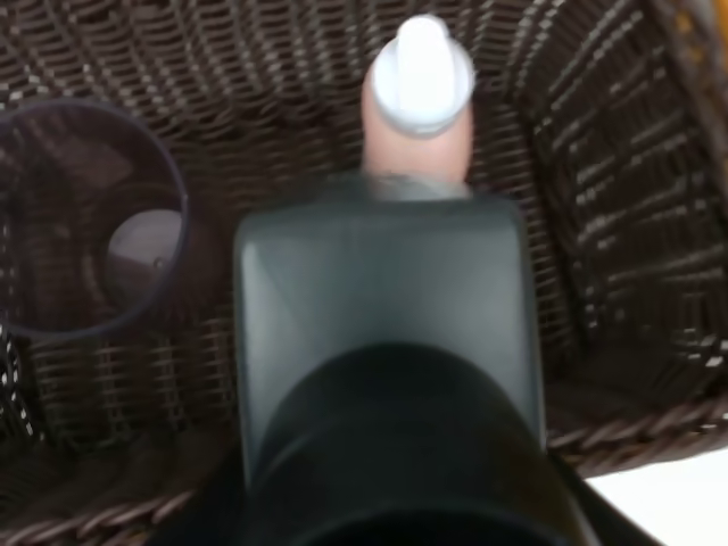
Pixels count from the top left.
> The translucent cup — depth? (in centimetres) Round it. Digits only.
29
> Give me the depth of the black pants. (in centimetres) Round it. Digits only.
no black pants in this image
